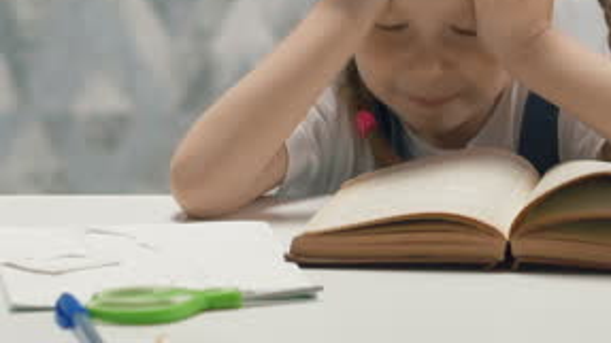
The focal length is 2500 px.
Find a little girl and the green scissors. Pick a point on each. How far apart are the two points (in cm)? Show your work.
Little girl: pixel (439, 20), depth ~ 170.9 cm
Green scissors: pixel (171, 303), depth ~ 139.6 cm
Offset across the image ~ 21.6 cm
Depth offset = 170.9 - 139.6 = 31.3 cm
Distance = sqrt(offset across the image**2 + depth offset**2) = sqrt(21.6**2 + 31.3**2) = 38.0 cm
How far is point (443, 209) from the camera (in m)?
1.51
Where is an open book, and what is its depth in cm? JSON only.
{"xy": [526, 216], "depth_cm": 152.5}
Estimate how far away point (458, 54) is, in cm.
173.7
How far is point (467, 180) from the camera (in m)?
1.59
